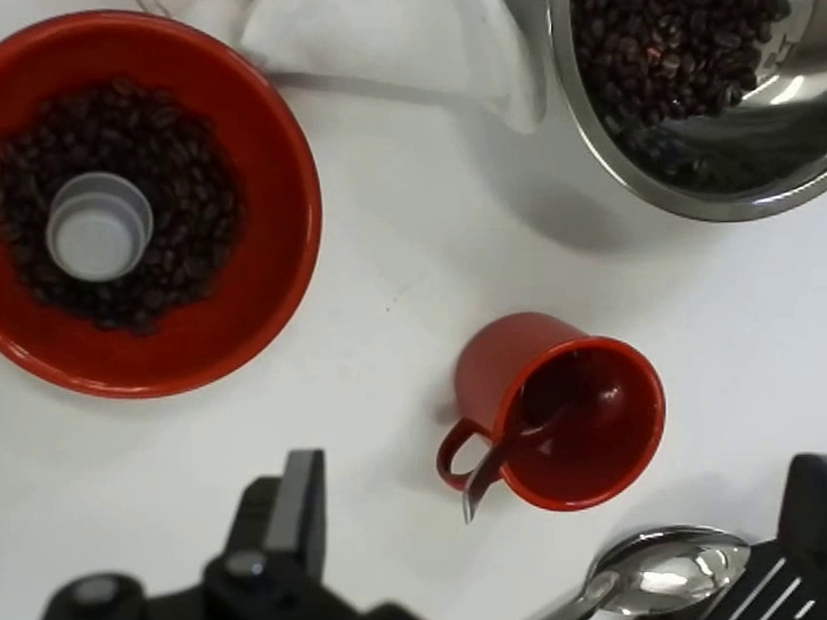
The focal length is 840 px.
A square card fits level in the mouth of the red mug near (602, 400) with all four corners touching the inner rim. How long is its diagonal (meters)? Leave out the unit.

0.079

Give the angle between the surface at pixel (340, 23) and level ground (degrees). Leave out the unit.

17

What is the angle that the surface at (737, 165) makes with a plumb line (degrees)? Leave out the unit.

23

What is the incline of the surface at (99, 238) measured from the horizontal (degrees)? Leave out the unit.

8

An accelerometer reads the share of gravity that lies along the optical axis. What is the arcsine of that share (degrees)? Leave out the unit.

70

